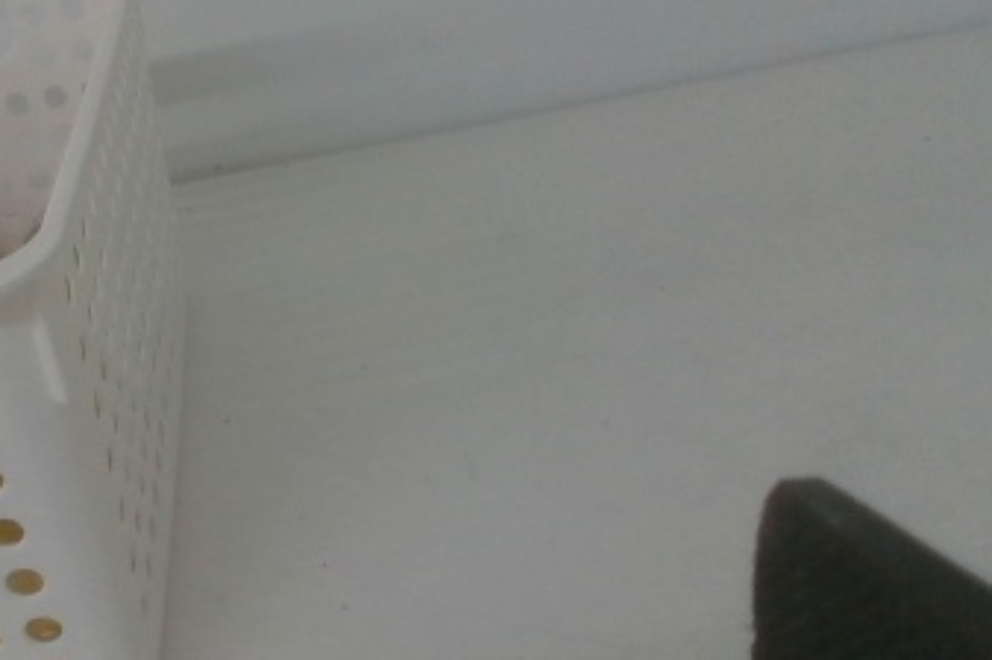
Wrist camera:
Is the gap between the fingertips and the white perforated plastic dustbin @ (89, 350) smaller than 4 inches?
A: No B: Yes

A

